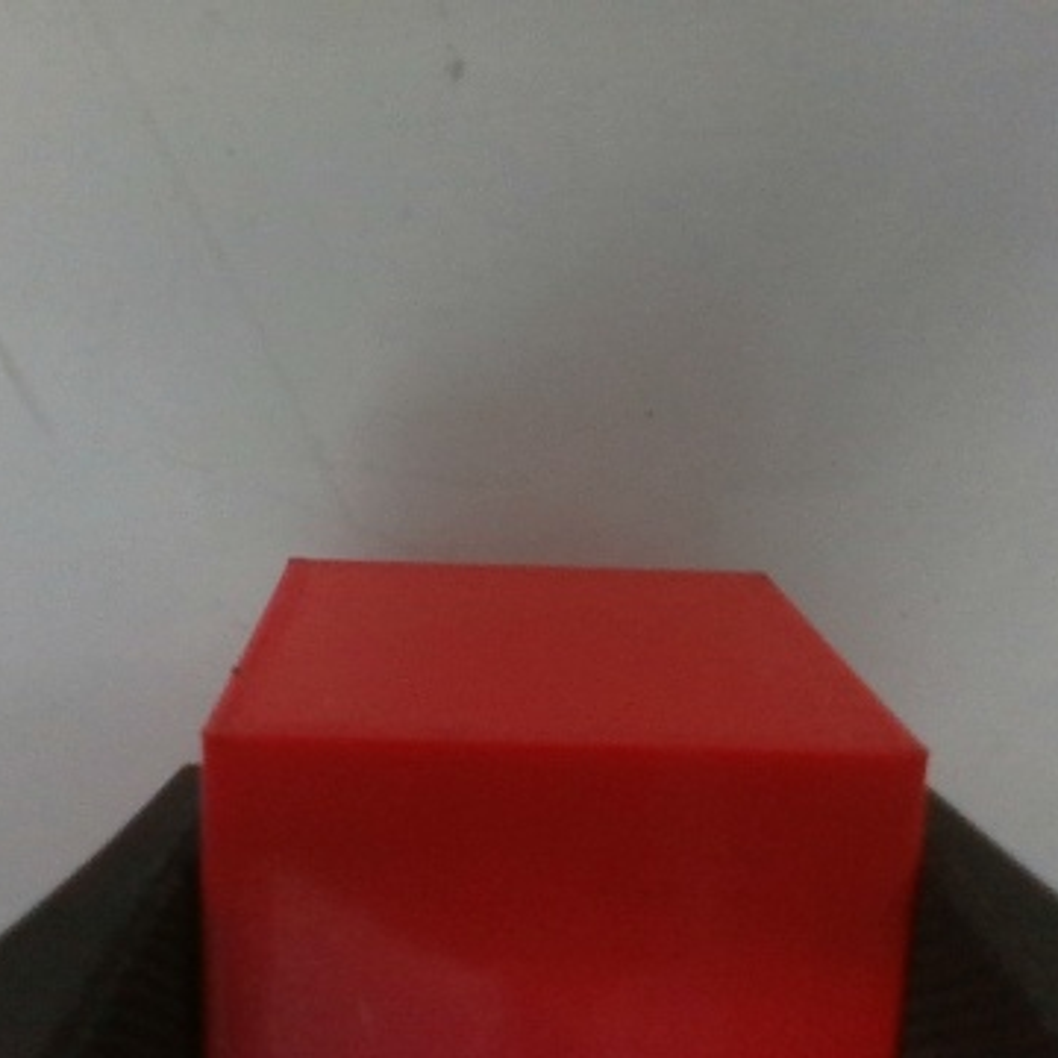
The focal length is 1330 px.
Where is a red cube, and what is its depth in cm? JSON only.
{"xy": [562, 780], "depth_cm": 9.4}
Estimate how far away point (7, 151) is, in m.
0.142
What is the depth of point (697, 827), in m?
0.095
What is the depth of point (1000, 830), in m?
0.165
